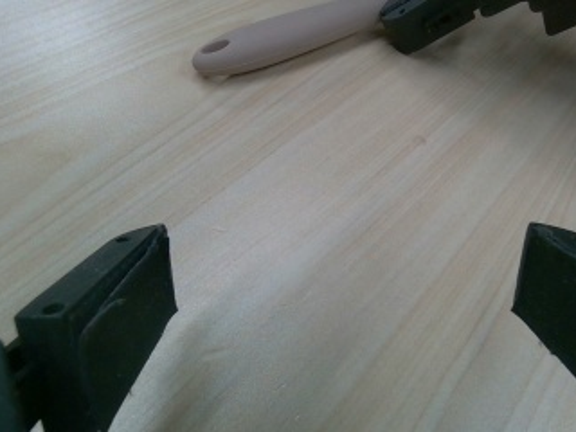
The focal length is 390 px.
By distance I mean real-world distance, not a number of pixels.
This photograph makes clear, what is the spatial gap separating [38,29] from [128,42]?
41mm

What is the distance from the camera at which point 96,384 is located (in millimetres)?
64

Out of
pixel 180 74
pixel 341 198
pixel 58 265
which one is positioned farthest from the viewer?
pixel 180 74

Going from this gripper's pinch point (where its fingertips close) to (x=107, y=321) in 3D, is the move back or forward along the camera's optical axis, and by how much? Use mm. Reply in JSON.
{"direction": "back", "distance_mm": 46}

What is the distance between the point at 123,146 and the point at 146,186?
2.2 centimetres

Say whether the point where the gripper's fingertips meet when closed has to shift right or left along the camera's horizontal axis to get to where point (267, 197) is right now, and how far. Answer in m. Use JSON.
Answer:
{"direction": "left", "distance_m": 0.023}

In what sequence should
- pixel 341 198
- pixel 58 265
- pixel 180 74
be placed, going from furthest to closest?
1. pixel 180 74
2. pixel 341 198
3. pixel 58 265

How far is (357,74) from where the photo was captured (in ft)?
0.644

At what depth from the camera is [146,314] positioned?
0.082 meters

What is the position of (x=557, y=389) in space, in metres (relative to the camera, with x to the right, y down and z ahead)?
(0.094, 0.061, 0.132)

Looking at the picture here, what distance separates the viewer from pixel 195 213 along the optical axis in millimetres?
150

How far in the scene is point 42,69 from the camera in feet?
0.579

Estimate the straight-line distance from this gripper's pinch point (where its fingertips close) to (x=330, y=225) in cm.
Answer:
4.1

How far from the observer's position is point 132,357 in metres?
0.077

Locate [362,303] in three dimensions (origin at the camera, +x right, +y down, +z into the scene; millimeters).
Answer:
(27, 31, 140)

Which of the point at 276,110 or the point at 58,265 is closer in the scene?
the point at 58,265

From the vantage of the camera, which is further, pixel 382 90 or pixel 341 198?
pixel 382 90

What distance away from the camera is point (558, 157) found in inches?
7.29

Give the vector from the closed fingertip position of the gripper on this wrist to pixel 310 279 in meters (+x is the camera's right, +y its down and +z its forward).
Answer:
(-0.007, 0.016, 0.029)

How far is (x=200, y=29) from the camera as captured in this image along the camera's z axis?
0.654 ft

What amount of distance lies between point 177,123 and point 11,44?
0.087m

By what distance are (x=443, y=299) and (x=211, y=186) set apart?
99 mm

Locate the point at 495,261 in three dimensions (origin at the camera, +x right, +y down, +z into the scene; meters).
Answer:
(0.084, 0.019, 0.153)

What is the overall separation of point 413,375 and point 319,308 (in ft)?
0.126

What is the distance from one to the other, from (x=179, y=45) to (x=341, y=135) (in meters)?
0.091

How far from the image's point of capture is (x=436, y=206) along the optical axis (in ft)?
0.536

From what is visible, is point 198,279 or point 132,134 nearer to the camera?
point 198,279
